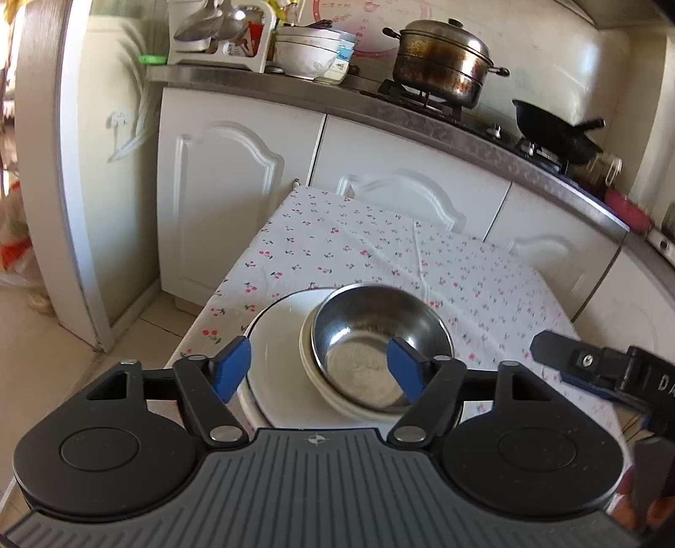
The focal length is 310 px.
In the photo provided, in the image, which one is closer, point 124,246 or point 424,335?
point 424,335

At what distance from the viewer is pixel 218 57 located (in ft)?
1.603

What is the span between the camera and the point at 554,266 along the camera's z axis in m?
0.583

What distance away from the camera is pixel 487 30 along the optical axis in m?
0.699

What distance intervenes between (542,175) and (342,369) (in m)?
0.544

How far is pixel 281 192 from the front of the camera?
0.628 meters

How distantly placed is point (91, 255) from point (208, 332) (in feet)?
1.756

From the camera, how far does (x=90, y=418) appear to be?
52mm

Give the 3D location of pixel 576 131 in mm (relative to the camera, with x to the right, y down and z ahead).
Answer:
(588, -309, 499)

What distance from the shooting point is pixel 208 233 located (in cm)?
71.7

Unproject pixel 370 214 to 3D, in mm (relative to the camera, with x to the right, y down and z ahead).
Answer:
(84, -90, 554)

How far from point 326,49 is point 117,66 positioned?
44.4cm

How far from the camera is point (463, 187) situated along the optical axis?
55.0cm

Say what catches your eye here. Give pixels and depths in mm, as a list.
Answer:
- tabletop (380, 249): 452 mm
- shallower white ceramic bowl (314, 373): 170 mm
- polished steel bowl (371, 333): 218 mm

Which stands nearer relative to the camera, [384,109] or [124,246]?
[384,109]

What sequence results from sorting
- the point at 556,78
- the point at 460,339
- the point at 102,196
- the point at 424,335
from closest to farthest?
the point at 424,335
the point at 460,339
the point at 102,196
the point at 556,78

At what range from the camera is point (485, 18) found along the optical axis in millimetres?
675

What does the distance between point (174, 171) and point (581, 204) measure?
90.1 cm
